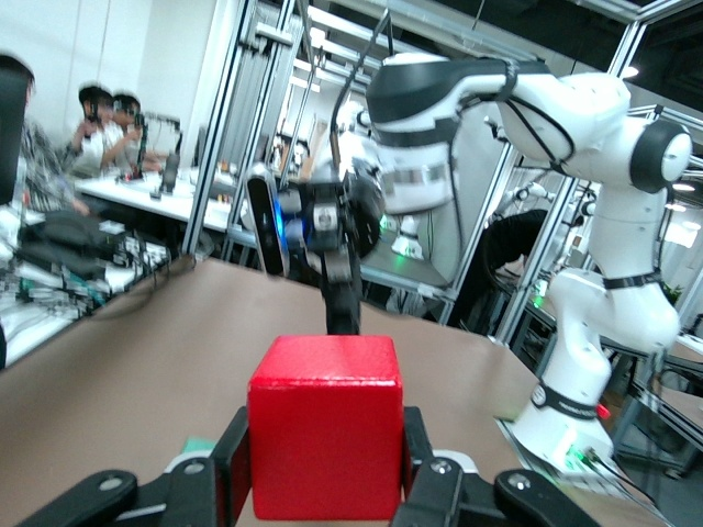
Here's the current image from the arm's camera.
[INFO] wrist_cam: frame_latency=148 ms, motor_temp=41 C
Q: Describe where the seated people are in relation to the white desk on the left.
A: The people are sitting next to the white desk, in the background.
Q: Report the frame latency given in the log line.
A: 148 ms
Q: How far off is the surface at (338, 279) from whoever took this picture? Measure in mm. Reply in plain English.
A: The surface at (338, 279) sits about 451 millimeters away.
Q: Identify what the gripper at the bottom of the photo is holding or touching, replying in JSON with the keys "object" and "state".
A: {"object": "red cube", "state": "between the gripper's fingers"}
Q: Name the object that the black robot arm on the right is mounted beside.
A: The robot arm on the right is mainly white rather than black, and it's mounted beside the brown tabletop.
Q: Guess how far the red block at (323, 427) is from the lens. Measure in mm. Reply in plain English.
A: 135 millimeters or so.
